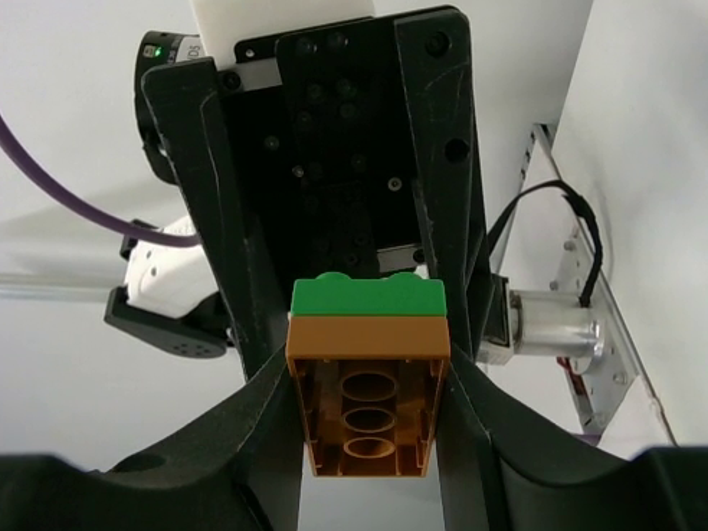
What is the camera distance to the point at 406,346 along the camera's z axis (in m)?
0.108

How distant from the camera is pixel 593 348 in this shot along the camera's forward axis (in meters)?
0.534

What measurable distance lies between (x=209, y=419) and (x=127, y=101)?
0.783 m

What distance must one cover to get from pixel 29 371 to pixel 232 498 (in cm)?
128.6

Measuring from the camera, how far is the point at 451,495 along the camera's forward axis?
0.366ft

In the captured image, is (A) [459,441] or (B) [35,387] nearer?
(A) [459,441]

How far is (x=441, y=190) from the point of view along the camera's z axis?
0.547 feet

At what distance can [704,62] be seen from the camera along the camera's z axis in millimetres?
391

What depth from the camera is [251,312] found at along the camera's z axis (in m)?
0.167

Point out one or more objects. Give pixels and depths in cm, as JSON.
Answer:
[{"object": "green brick", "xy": [369, 294], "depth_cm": 11.7}, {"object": "orange brick", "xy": [369, 407], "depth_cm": 12.2}]

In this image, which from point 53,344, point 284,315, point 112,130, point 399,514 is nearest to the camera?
point 284,315

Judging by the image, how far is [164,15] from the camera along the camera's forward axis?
2.296 ft

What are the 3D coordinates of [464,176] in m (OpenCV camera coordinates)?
(0.033, -0.026, 0.167)

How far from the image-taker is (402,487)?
1.444 m

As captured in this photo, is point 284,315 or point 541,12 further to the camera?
point 541,12

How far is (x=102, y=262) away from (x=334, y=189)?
0.880 metres

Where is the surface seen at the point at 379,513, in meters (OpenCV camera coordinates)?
(0.069, 0.673, 1.527)

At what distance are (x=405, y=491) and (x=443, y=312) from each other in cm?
146.8
